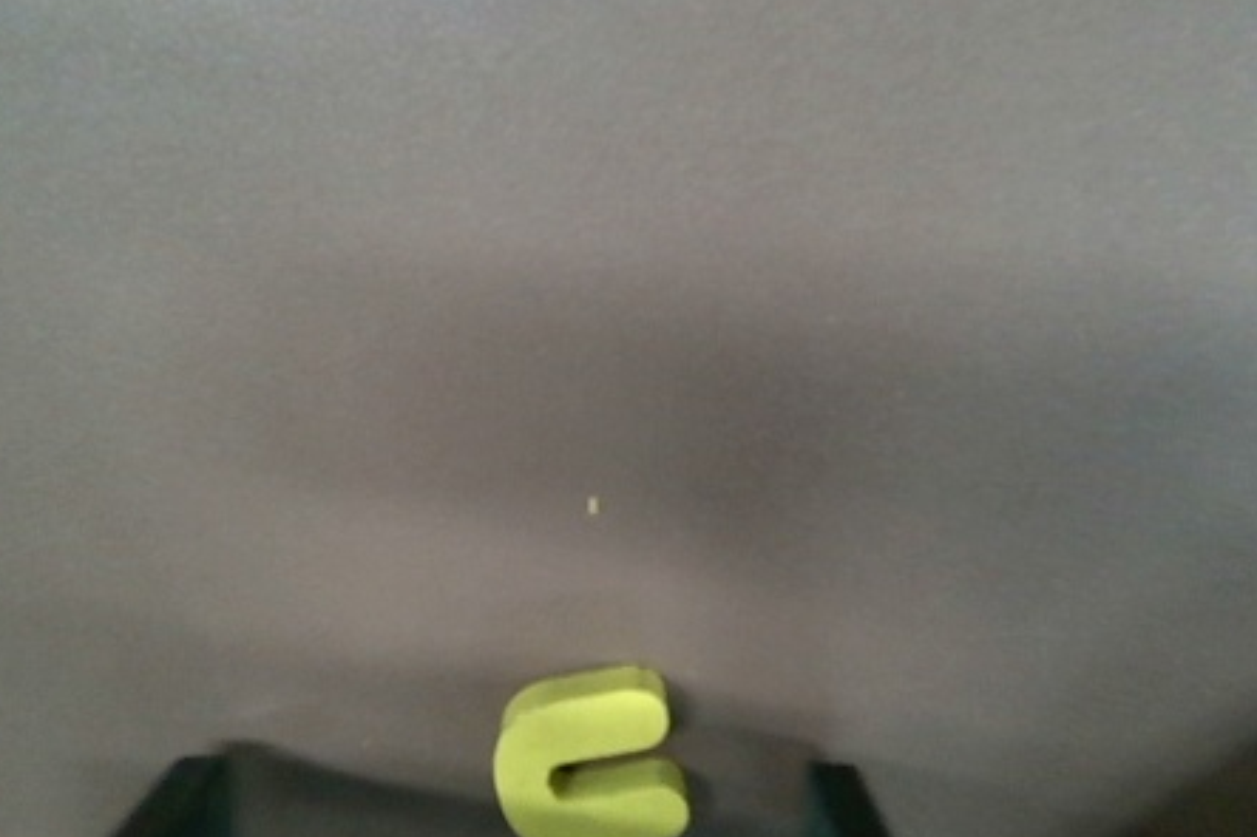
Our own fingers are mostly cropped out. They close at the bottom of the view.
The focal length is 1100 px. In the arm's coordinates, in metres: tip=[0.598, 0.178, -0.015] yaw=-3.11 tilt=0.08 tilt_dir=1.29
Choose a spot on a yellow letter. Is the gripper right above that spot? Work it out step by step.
Yellow letter: pixel (588, 716)
Where the gripper would land: (527, 801)
Error right in the picture ≈ 0.010 m
Error up in the picture ≈ 0.024 m
Picture right, in the arm's axes = (cos(yaw), sin(yaw)) = (cos(-3.11), sin(-3.11)) = (-1.000, -0.032)
Picture up, in the arm's axes = (-sin(yaw), cos(yaw)) = (0.032, -1.000)
Move = error right * picture right + error up * picture up = 0.010 * (-1.000, -0.032) + 0.024 * (0.032, -1.000) = (-0.009, -0.024) m
Target = tip + move = (0.598, 0.178) + (-0.009, -0.024) = (0.589, 0.154) m
Length of the move = sqrt((-0.009)^2 + (-0.024)^2) = 0.026 m
Lined up (within 0.02 m)? 0.026 >= 0.02, so no
